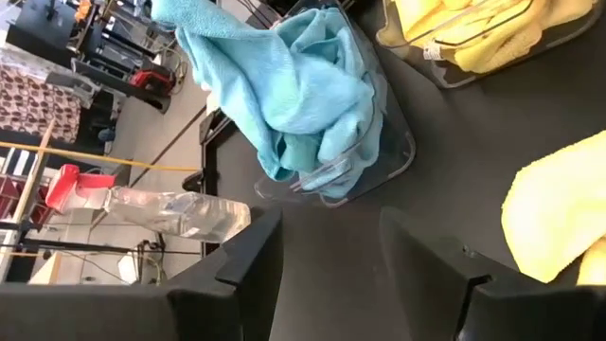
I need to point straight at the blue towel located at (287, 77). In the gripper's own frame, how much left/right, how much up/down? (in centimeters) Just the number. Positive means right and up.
(-3, 4)
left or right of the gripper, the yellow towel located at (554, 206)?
right
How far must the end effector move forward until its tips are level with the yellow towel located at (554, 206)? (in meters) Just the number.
0.11
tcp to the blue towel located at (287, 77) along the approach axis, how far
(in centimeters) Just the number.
20
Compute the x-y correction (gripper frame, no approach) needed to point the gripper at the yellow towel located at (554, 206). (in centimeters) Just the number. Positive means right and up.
(18, -5)
